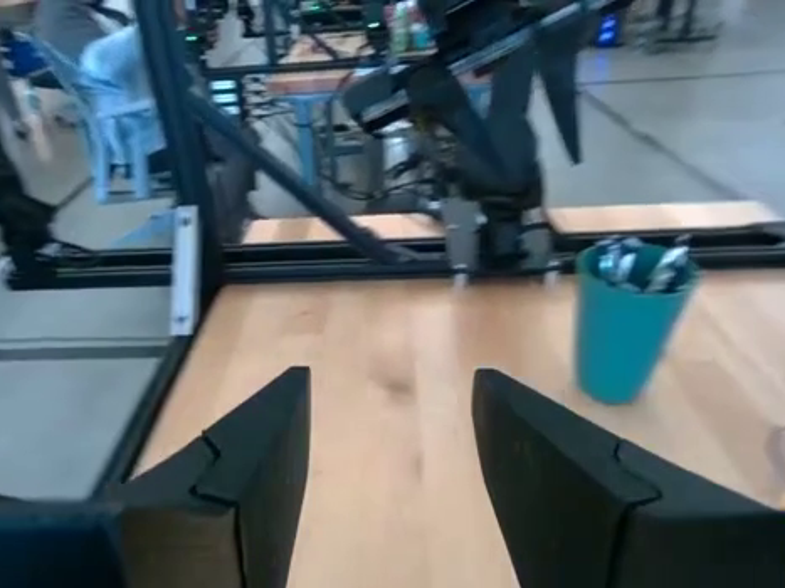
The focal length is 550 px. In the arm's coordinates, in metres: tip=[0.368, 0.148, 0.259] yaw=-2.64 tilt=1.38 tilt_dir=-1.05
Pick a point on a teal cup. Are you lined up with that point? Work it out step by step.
Teal cup: at (631, 341)
Where the gripper would land if lowered vertically: below the picture
Error right in the picture ≈ 0.194 m
Error up in the picture ≈ 0.265 m
Picture right, in the arm's axes = (cos(yaw), sin(yaw)) = (cos(-2.64), sin(-2.64)) = (-0.877, -0.481)
Picture up, in the arm's axes = (-sin(yaw), cos(yaw)) = (0.481, -0.877)
Move = error right × picture right + error up × picture up = 0.194 × (-0.877, -0.481) + 0.265 × (0.481, -0.877) = (-0.043, -0.326) m
Goal = tip + move = (0.368, 0.148) + (-0.043, -0.326) = (0.325, -0.178) m
Length of the move = √((-0.043)² + (-0.326)²) = 0.329 m
Lined up (within 0.02 m)? 0.329 ≥ 0.02, so no
